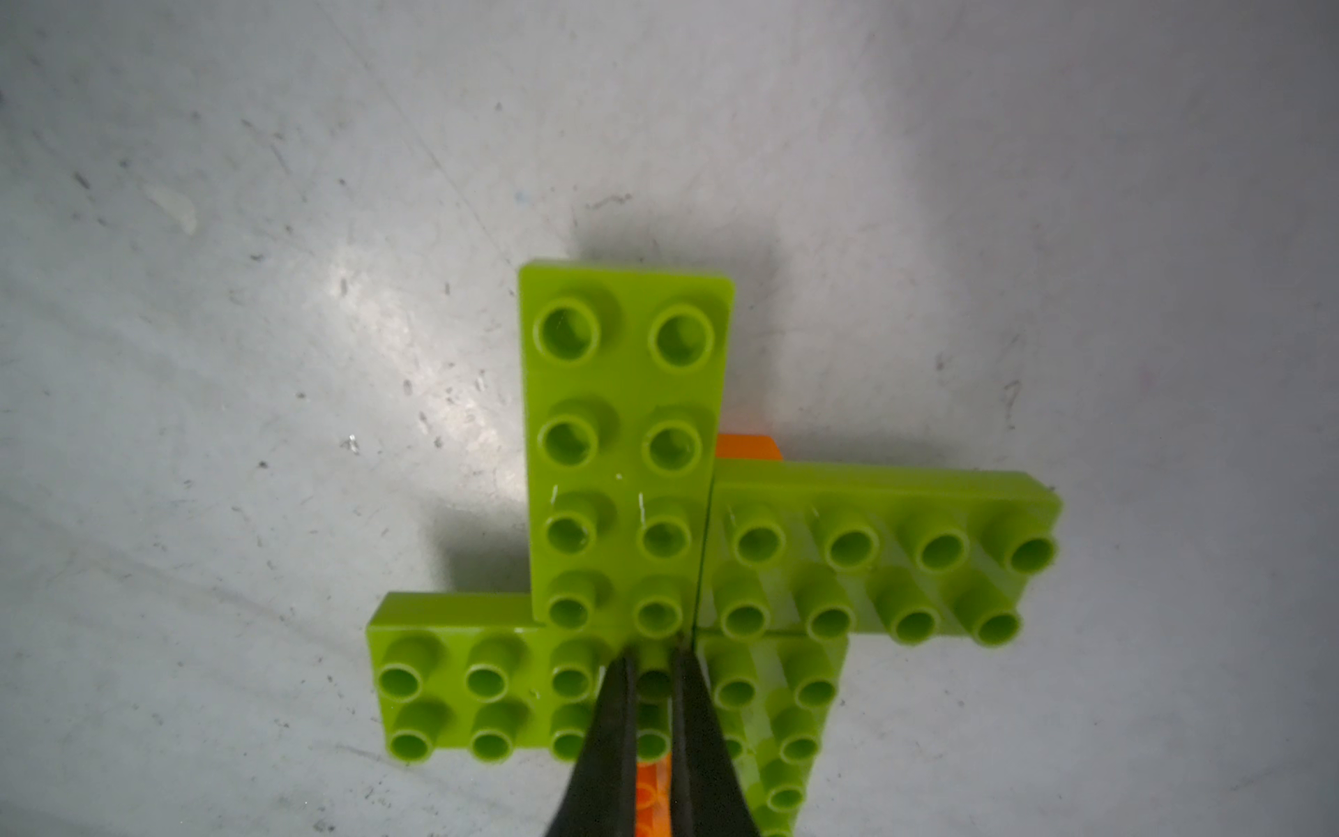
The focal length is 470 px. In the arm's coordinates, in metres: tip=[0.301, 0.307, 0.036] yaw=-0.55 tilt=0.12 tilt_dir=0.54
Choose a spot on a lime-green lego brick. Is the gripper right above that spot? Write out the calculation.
Lime-green lego brick: pixel (909, 553)
Where the gripper would land: (660, 687)
Error right in the image ≈ 0.043 m
Error up in the image ≈ 0.032 m
Image right, in the arm's axes = (cos(yaw), sin(yaw)) = (cos(-0.55), sin(-0.55)) = (0.853, -0.523)
Image up, in the arm's axes = (-sin(yaw), cos(yaw)) = (0.523, 0.853)
Move = error right × image right + error up × image up = 0.043 × (0.853, -0.523) + 0.032 × (0.523, 0.853) = (0.053, 0.005) m
Goal = tip + move = (0.301, 0.307) + (0.053, 0.005) = (0.354, 0.312) m
Distance to move = √(0.053² + 0.005²) = 0.053 m
Lined up (within 0.02 m)? 0.053 ≥ 0.02, so no
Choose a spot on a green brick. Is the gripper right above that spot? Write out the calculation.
Green brick: pixel (485, 681)
Where the gripper would land: (660, 687)
Error right in the image ≈ -0.034 m
Error up in the image ≈ 0.004 m
Image right, in the arm's axes = (cos(yaw), sin(yaw)) = (cos(-0.55), sin(-0.55)) = (0.853, -0.523)
Image up, in the arm's axes = (-sin(yaw), cos(yaw)) = (0.523, 0.853)
Move = error right × image right + error up × image up = -0.034 × (0.853, -0.523) + 0.004 × (0.523, 0.853) = (-0.027, 0.021) m
Goal = tip + move = (0.301, 0.307) + (-0.027, 0.021) = (0.274, 0.328) m
Distance to move = √((-0.027)² + 0.021²) = 0.034 m
Lined up (within 0.02 m)? 0.034 ≥ 0.02, so no
